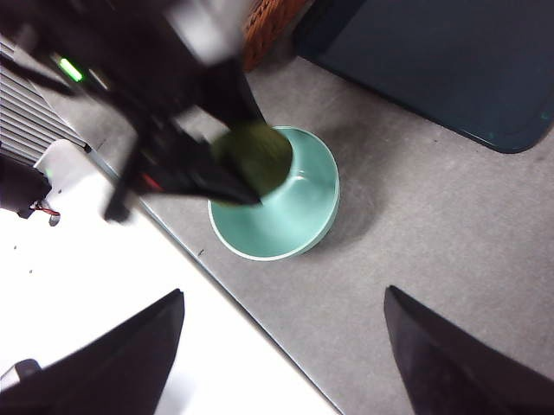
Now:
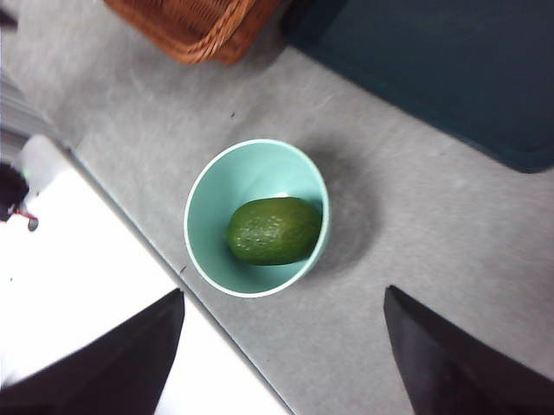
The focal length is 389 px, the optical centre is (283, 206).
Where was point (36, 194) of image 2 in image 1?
[59, 192]
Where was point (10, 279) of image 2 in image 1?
[30, 271]
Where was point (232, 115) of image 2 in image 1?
hidden
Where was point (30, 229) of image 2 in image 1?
[51, 224]
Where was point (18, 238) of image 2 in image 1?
[39, 231]
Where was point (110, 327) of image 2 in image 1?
[129, 308]
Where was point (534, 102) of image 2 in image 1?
[511, 95]
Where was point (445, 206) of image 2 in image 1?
[438, 184]
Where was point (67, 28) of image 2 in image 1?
hidden
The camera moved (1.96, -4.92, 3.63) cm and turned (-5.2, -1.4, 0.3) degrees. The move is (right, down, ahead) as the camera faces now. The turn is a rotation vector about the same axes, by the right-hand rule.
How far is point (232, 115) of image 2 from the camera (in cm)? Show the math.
Match in image 1: hidden, so can't triangulate
Estimated depth ≈ 38.4 cm
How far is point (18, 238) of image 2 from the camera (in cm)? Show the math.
Match in image 1: (39, 231)
Lens distortion: small
With the camera's turn undone = (39, 231) rotated by (5.2, 1.4, -0.3) degrees = (53, 197)
Shift in y = 197 - 238 = -41 px
Pixels from centre = 197 - 206 = -9 px
Depth = (focal length * move down - pixels from centre * move ahead) / shift = (389 * (-4.92) - (-9) * 3.63) / (-41) = (-1913.88 - (-32.67)) / (-41) = -1881.21 / (-41) = 45.9 cm
